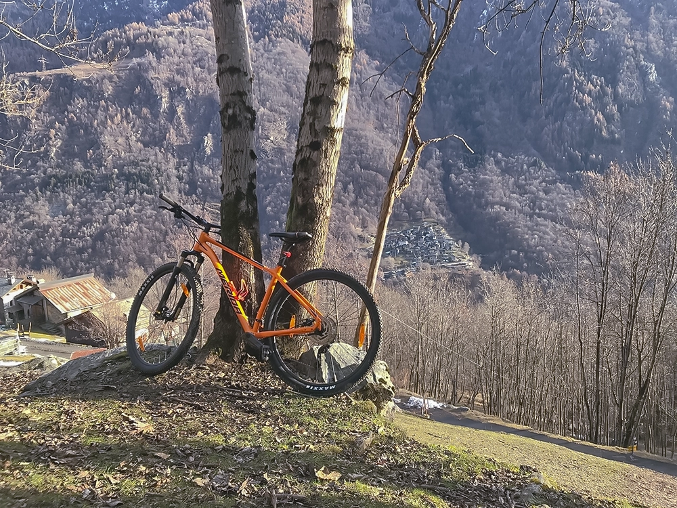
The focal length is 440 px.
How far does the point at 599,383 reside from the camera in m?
19.7

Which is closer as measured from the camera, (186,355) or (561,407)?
(186,355)

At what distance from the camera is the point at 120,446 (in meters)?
2.55

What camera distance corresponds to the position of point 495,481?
2.93 meters

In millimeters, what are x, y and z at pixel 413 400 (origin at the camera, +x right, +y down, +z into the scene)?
(3006, 5890, 17719)

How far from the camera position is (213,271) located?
4312 millimetres

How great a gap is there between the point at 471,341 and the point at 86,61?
89.9ft

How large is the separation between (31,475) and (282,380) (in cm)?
174

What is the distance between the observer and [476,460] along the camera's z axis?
10.4ft

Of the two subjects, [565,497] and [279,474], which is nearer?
[279,474]

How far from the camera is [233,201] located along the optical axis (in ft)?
13.6

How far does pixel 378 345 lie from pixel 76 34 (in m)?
6.26

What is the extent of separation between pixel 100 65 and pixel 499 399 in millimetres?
25444

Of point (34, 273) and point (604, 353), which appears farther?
point (34, 273)

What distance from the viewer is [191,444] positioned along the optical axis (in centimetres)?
268

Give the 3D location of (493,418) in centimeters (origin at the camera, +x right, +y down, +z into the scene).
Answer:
(651, 691, 1848)

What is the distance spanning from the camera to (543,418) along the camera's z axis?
24.2m

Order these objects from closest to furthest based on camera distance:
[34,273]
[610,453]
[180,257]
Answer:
[180,257] → [610,453] → [34,273]

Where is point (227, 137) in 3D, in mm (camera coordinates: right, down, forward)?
(-1045, -1096, 4164)

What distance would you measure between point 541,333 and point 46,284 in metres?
35.8

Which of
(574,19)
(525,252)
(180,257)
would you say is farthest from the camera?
(525,252)

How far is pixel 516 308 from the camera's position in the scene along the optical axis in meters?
26.5

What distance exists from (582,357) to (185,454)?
21.9 m
